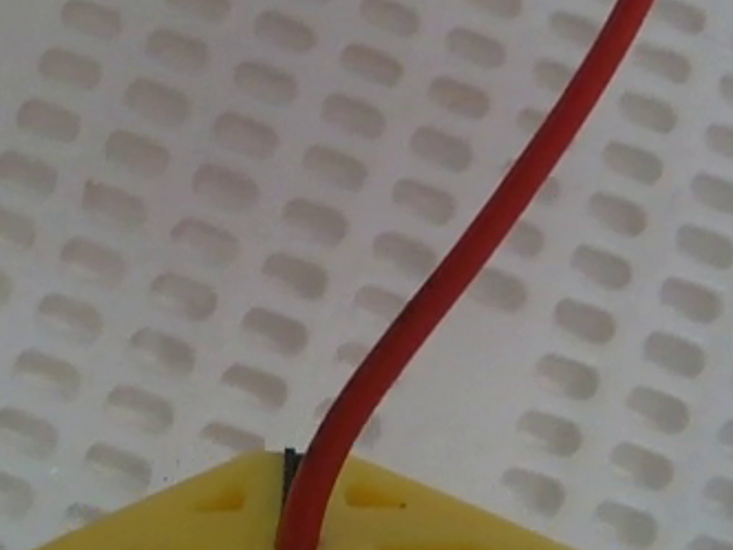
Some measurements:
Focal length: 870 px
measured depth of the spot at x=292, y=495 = 7 cm
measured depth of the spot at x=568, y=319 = 15 cm
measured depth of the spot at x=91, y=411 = 14 cm
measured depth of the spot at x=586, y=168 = 15 cm
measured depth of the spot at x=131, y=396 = 14 cm
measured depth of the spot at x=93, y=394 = 14 cm
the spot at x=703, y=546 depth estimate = 15 cm
